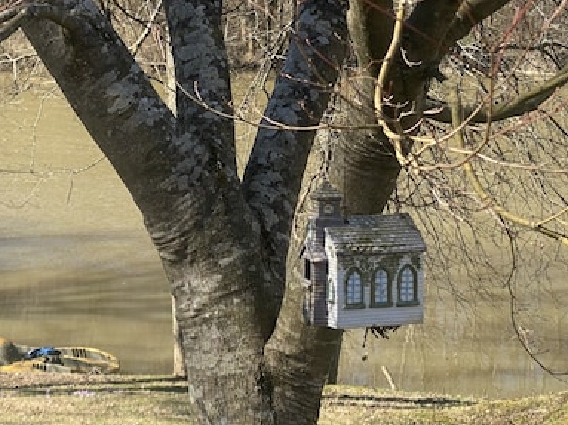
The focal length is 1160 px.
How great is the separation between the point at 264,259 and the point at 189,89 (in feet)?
2.32

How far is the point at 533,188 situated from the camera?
12272 mm

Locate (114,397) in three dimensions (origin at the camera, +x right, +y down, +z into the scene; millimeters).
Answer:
(-1706, 1871, 11720)

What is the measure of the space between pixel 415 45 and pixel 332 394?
32.9 feet

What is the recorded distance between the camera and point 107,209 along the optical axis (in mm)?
25427

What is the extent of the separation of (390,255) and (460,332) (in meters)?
14.9

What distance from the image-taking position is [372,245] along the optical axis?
3627mm

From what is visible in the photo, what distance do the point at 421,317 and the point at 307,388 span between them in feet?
1.74

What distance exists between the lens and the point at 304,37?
453 cm

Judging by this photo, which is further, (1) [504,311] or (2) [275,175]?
(1) [504,311]

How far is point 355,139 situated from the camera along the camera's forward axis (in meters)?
3.96

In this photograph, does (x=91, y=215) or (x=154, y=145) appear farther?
(x=91, y=215)

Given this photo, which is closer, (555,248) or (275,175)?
(275,175)

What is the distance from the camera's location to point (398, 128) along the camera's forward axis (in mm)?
3292

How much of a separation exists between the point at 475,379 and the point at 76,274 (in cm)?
797

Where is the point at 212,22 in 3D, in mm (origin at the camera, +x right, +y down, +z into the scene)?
(-280, -745, 4568)

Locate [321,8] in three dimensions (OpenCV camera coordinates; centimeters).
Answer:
(15, -82, 467)

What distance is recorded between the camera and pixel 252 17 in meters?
14.0

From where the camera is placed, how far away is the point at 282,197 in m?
4.47

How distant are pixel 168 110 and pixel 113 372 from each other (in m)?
11.4

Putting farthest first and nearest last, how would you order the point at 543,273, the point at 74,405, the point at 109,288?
the point at 109,288 → the point at 543,273 → the point at 74,405

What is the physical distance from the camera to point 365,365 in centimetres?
1752

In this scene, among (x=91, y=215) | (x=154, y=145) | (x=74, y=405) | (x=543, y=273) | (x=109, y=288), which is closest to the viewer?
(x=154, y=145)
